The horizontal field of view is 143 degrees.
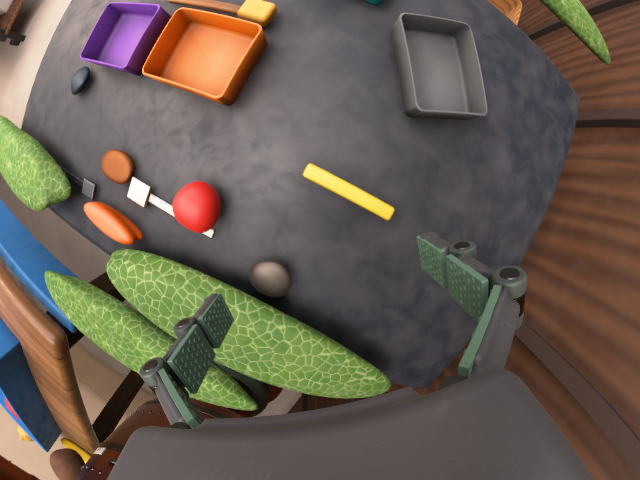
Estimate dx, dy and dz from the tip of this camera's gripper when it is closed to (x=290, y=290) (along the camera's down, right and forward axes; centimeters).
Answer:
(4.0, -4.0, 17.3)

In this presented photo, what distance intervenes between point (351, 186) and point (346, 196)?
0.013 m

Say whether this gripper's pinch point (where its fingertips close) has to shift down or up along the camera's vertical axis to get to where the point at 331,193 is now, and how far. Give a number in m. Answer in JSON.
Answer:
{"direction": "up", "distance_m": 0.084}

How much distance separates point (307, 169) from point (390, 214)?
0.373ft

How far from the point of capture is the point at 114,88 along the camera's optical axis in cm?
24.9

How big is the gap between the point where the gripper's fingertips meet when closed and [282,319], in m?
0.147

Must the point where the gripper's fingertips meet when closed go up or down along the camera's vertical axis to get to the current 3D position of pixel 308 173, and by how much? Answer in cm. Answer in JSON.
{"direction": "up", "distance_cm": 10.5}

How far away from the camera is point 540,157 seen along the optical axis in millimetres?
291

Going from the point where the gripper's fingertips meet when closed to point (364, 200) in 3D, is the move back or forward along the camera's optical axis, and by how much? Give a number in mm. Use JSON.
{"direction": "forward", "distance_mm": 132}

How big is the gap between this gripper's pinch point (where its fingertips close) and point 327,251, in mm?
159

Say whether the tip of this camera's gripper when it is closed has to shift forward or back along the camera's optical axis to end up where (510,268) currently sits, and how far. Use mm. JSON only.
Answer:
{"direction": "back", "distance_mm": 82}

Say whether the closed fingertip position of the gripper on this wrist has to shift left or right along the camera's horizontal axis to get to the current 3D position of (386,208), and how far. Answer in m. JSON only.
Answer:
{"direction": "right", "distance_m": 0.081}

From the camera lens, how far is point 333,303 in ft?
1.140

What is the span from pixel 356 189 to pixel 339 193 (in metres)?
0.021

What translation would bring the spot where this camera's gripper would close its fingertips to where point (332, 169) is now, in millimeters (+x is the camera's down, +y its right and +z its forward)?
(-112, 15, 130)

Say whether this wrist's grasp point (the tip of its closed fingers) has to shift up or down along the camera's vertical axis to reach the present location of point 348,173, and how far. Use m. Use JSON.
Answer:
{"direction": "up", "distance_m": 0.108}

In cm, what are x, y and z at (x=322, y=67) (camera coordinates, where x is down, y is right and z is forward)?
(-20.8, 0.3, 26.1)

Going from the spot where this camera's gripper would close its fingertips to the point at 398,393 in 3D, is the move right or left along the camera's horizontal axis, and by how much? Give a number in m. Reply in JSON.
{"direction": "right", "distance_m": 0.017}

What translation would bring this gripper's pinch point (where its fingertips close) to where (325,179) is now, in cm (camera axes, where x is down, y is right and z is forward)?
(-9.8, 0.6, 12.4)

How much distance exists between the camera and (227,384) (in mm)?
330
